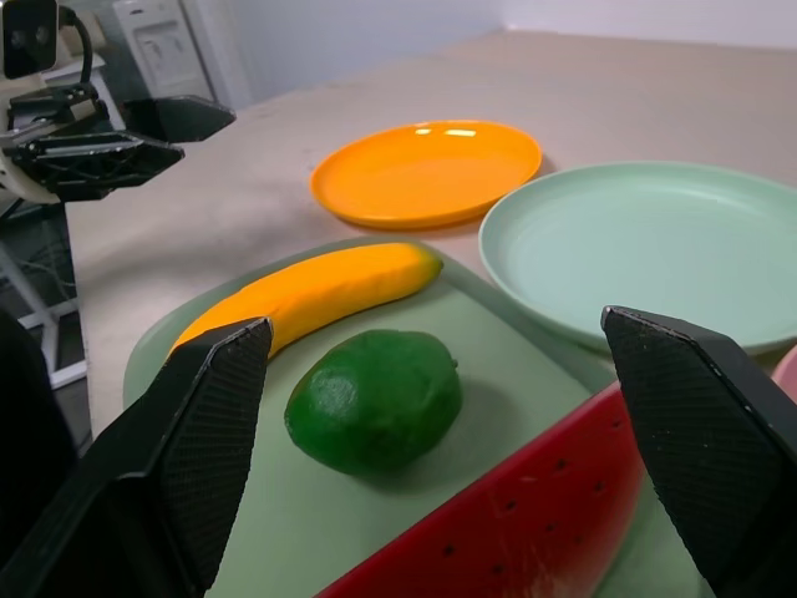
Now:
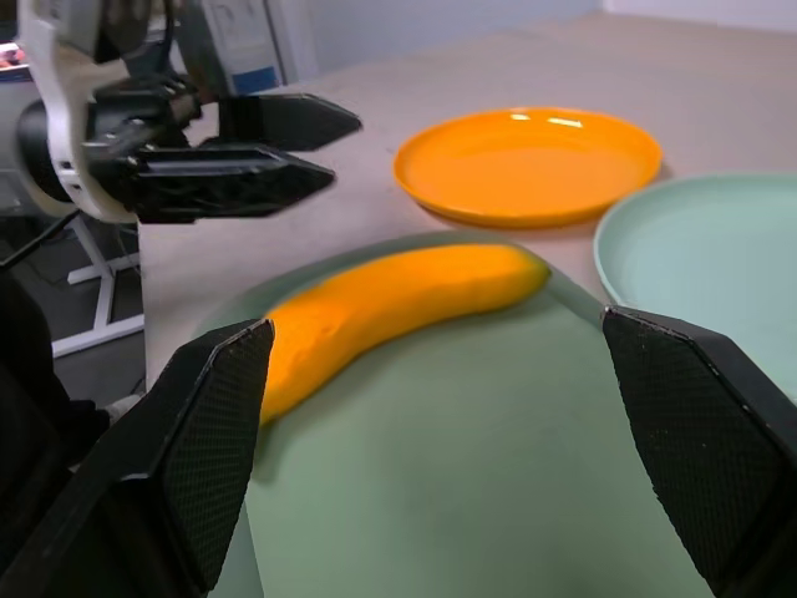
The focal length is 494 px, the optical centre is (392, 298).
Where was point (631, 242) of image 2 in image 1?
[513, 230]
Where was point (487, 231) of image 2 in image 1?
[395, 233]
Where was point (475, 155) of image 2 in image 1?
[386, 168]
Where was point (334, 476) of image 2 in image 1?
[261, 450]
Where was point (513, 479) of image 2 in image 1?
hidden
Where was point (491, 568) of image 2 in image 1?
[390, 501]
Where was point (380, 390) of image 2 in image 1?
[300, 376]
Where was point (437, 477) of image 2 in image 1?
hidden
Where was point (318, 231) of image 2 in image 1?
[245, 248]
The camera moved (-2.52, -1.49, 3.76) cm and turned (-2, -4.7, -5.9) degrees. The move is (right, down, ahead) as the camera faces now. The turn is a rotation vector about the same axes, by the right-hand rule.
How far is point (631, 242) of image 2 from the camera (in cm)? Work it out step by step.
Same point in image 1: (513, 230)
Lens distortion: small
Corrected for the turn = (513, 230) rotated by (2, 4.7, 5.9) degrees = (565, 226)
Parallax in x = 565 - 631 = -66 px
Pixels from centre = 565 - 392 = 173 px
Depth = (focal length * move right - pixels from centre * move ahead) / parallax = (494 * (-2.52) - 173 * 3.76) / (-66) = (-1244.88 - 650.48) / (-66) = -1895.36 / (-66) = 28.7 cm
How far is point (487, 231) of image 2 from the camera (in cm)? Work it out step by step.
Same point in image 1: (395, 233)
Lens distortion: small
Corrected for the turn = (395, 233) rotated by (2, 4.7, 5.9) degrees = (443, 218)
Parallax in x = 443 - 487 = -44 px
Pixels from centre = 443 - 392 = 51 px
Depth = (focal length * move right - pixels from centre * move ahead) / parallax = (494 * (-2.52) - 51 * 3.76) / (-44) = (-1244.88 - 191.76) / (-44) = -1436.64 / (-44) = 32.7 cm
